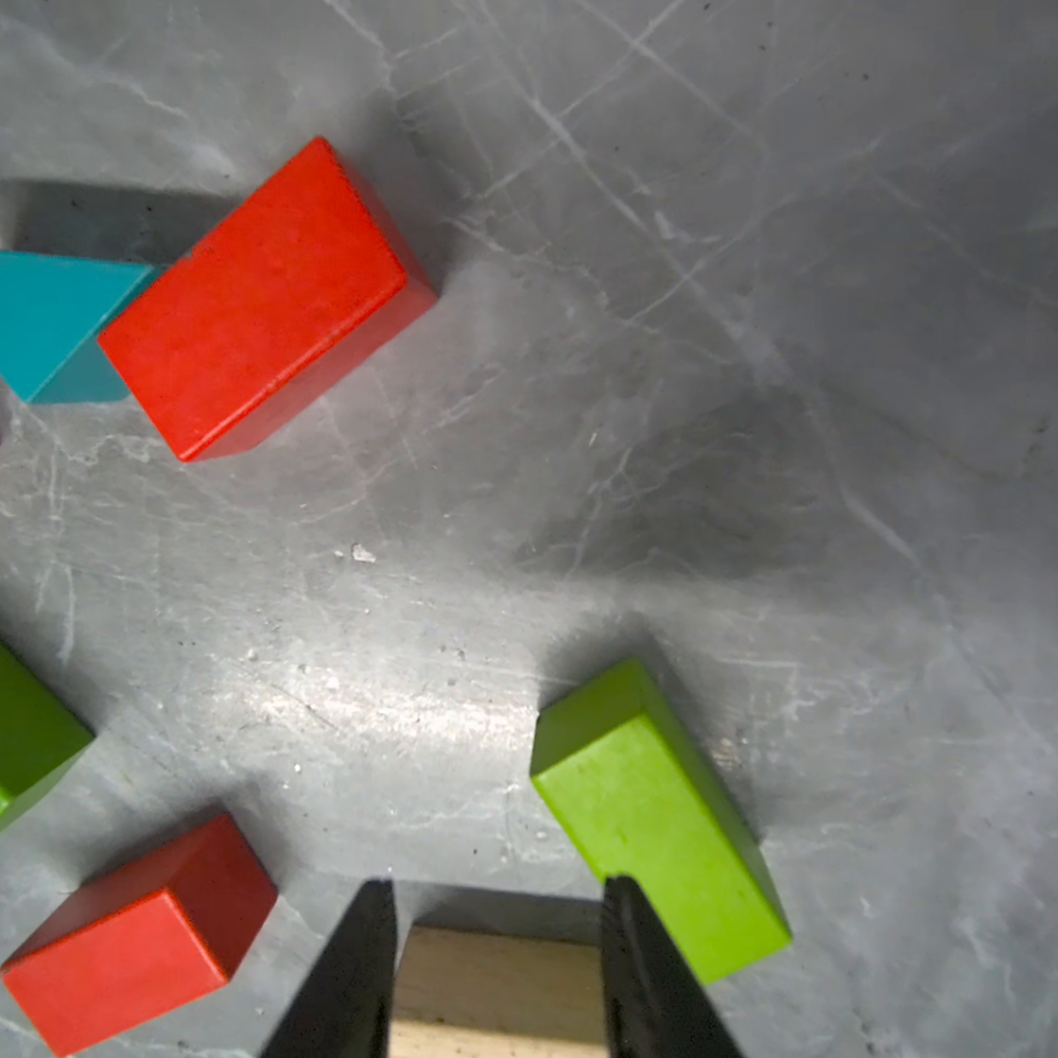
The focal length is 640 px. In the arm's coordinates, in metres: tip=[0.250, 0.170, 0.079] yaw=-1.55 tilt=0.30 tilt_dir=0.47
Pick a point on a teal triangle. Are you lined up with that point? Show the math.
Teal triangle: at (25, 313)
Going straight down, the gripper lands at: (509, 710)
Error right in the picture ≈ -0.097 m
Error up in the picture ≈ 0.088 m
Picture right, in the arm's axes = (cos(yaw), sin(yaw)) = (cos(-1.55), sin(-1.55)) = (0.021, -1.000)
Picture up, in the arm's axes = (-sin(yaw), cos(yaw)) = (1.000, 0.021)
Move = error right × picture right + error up × picture up = -0.097 × (0.021, -1.000) + 0.088 × (1.000, 0.021) = (0.086, 0.099) m
Goal = tip + move = (0.250, 0.170) + (0.086, 0.099) = (0.336, 0.269) m
Distance to move = √(0.086² + 0.099²) = 0.131 m
Lined up (within 0.02 m)? 0.131 ≥ 0.02, so no
